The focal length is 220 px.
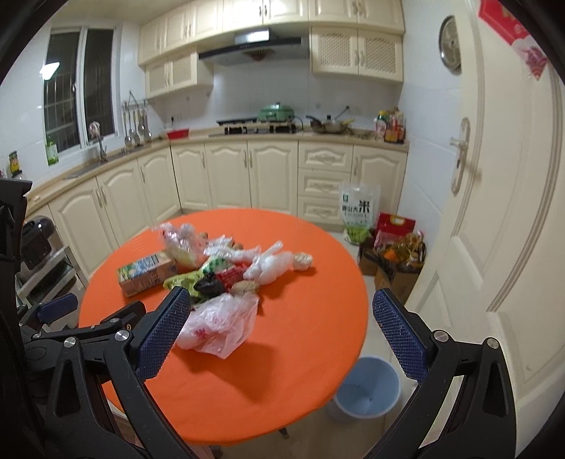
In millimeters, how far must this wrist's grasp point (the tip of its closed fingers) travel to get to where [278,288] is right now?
238

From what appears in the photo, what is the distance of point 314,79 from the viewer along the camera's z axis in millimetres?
1721

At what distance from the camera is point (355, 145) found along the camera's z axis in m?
1.437

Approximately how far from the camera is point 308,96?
182.2 centimetres

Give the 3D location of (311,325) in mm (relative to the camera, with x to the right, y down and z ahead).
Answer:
(46, 139, 291)

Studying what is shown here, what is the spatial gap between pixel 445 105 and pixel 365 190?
2.941ft

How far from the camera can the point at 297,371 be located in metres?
0.227

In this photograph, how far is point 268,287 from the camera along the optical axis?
0.360 meters

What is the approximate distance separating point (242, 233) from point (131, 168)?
153.1 centimetres

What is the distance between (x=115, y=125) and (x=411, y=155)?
8.904 feet

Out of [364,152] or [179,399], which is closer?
[179,399]

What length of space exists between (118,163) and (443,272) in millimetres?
2023

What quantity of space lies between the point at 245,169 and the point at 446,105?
1.541 meters

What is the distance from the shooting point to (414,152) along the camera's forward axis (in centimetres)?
121.0

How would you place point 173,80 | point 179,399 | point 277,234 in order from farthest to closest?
point 173,80 → point 277,234 → point 179,399

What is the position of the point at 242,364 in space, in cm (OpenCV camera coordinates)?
(-4.8, 17.3, 23.6)

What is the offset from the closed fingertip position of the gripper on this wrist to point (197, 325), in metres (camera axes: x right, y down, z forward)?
(-0.095, 0.074, 0.091)

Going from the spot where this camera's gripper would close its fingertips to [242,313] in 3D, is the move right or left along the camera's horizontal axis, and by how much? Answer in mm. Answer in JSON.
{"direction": "left", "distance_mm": 46}

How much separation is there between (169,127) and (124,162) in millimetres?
1305

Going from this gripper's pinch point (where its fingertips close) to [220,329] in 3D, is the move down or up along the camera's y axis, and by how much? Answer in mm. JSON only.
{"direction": "down", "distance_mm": 76}

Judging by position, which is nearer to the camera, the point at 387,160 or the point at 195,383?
the point at 195,383

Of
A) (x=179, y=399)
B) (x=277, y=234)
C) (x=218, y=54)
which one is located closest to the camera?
(x=179, y=399)

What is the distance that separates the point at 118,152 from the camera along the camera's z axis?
166.2 cm

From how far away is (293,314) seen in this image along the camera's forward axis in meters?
0.311

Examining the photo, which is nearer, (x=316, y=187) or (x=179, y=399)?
(x=179, y=399)

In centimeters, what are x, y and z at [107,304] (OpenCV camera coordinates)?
(-32.6, 14.2, 29.7)

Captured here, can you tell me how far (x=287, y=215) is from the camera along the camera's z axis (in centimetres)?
58.5
